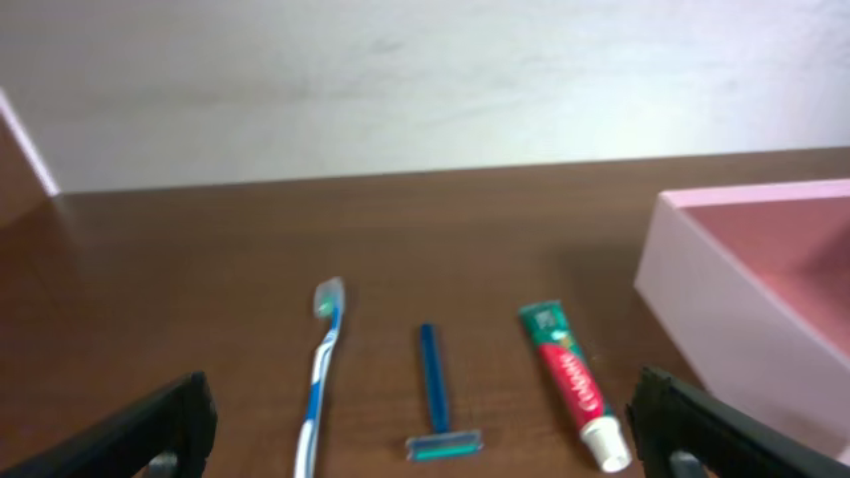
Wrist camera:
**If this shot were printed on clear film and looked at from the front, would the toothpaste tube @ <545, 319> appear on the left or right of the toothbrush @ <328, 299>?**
right

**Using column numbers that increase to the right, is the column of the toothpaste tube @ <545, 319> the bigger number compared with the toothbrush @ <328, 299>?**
yes

